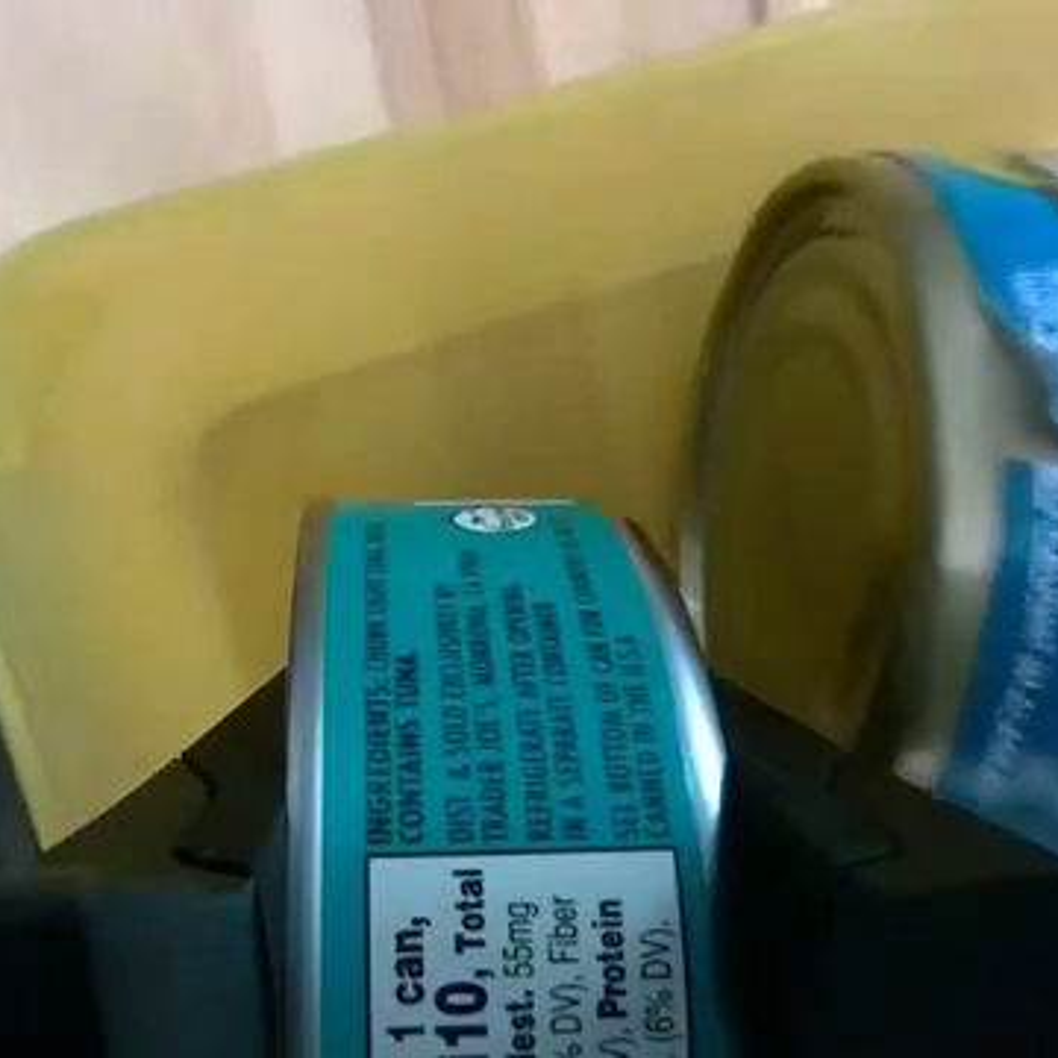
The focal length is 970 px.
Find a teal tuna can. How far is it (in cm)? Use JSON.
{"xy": [489, 739], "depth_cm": 7.1}
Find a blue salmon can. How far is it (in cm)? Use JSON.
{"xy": [1033, 501], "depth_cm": 7.5}
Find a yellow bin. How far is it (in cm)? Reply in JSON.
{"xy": [330, 354], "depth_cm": 14.4}
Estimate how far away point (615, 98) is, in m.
0.15
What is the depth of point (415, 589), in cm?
8.2
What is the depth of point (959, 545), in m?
0.08
